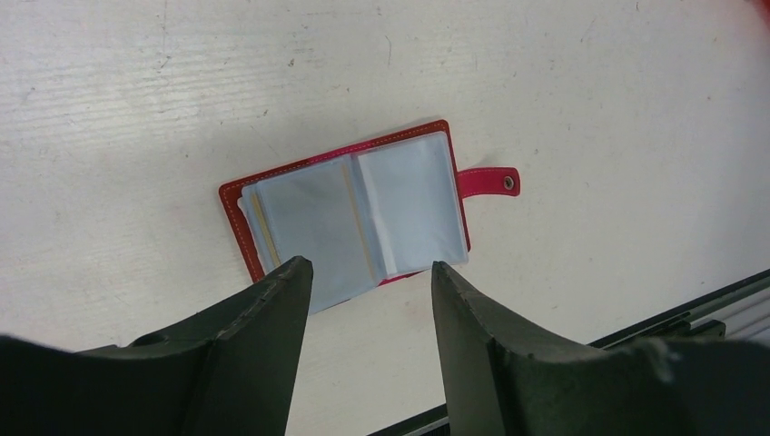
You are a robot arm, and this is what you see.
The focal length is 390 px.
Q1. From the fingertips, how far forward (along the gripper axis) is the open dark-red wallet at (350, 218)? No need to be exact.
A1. 0.09 metres

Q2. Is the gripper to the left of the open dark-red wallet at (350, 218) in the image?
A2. nope

